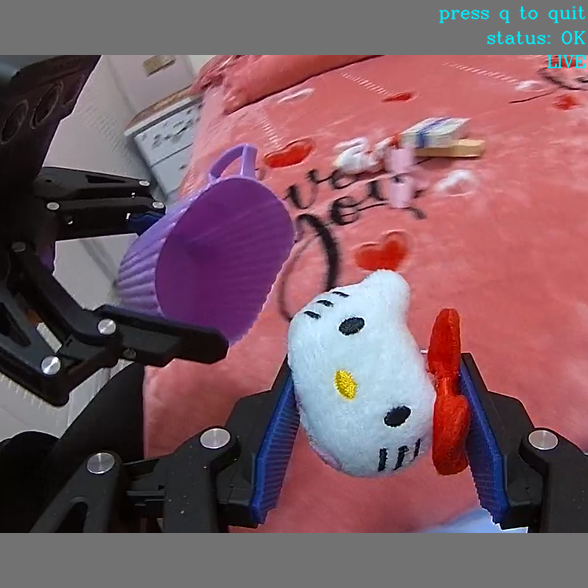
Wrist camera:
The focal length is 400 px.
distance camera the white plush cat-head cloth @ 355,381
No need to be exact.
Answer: ~10 cm
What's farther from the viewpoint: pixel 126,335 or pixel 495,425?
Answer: Pixel 126,335
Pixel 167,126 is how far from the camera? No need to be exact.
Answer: ~171 cm
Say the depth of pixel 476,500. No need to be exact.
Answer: ~21 cm
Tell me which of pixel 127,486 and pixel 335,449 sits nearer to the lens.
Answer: Pixel 127,486
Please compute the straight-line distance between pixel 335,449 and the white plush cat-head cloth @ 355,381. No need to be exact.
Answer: ~2 cm
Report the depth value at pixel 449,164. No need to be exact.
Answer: ~41 cm
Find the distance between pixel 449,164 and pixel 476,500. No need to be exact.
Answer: ~36 cm
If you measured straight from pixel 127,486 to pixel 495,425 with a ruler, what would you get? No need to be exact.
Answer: ~8 cm
